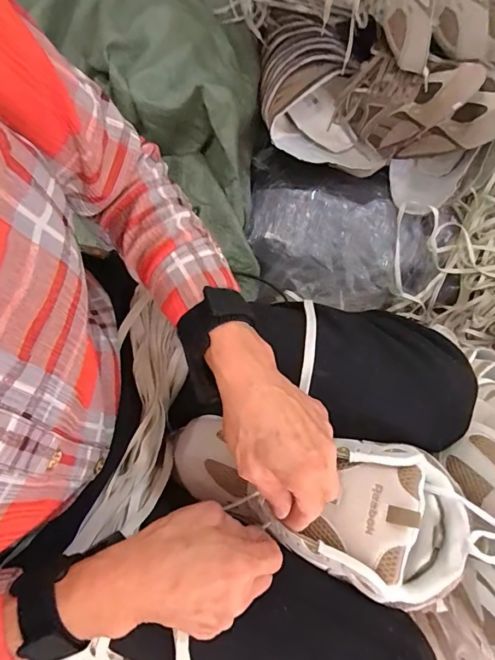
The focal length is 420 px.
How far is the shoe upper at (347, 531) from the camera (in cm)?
34.3
